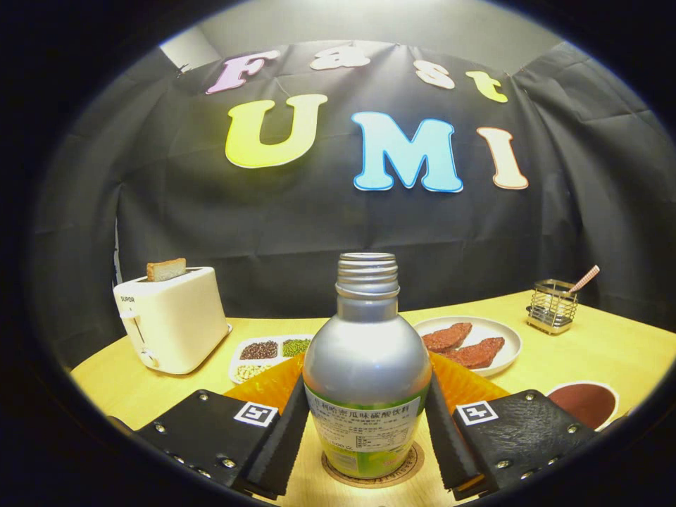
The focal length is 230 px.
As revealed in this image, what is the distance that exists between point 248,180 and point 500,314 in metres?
0.732

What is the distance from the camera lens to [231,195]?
0.554 meters

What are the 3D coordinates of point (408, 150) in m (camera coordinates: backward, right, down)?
(-0.570, 0.189, -0.338)

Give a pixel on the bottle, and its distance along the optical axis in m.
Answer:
(366, 367), 0.084 m

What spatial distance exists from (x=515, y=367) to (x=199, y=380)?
459 millimetres

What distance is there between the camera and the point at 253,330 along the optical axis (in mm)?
451

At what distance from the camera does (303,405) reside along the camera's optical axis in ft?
0.304

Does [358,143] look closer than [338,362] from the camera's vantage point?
No

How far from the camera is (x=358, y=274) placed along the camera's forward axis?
0.097m

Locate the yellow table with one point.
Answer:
(608, 348)

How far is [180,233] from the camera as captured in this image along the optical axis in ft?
1.813

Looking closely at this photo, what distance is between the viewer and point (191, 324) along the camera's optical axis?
29.1 cm

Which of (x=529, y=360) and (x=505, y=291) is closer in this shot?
(x=529, y=360)

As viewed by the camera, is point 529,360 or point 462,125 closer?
point 529,360

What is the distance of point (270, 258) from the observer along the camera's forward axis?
56.7 centimetres

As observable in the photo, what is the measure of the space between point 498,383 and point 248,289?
0.581m

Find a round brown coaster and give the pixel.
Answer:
(404, 472)

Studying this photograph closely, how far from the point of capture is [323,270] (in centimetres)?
57.4

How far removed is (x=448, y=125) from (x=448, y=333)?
702mm

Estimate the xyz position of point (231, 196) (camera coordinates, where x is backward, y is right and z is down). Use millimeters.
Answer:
(-554, -288, -175)
